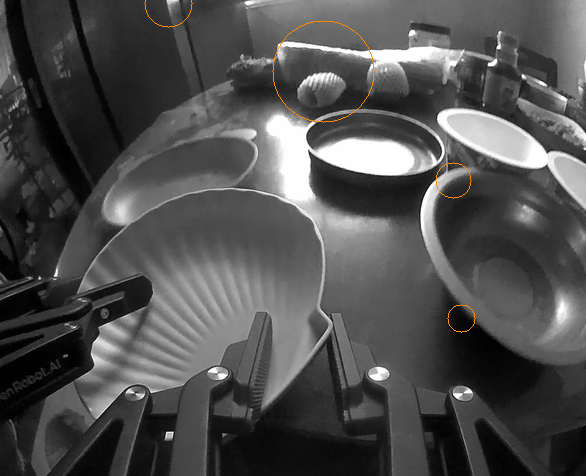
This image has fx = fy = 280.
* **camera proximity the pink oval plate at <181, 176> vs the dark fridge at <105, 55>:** the pink oval plate
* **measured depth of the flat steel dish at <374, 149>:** 10.5 in
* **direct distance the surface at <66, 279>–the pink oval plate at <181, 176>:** 6.7 in
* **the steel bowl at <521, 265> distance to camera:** 5.8 in
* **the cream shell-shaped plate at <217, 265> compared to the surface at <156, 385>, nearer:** the surface at <156, 385>
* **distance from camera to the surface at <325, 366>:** 5.2 in
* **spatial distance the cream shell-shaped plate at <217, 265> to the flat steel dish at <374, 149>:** 7.8 in
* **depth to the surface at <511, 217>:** 6.1 in
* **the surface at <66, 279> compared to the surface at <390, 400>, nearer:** the surface at <390, 400>
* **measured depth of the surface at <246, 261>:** 6.2 in
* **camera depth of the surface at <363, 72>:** 14.5 in
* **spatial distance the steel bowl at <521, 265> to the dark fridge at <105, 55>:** 51.6 in
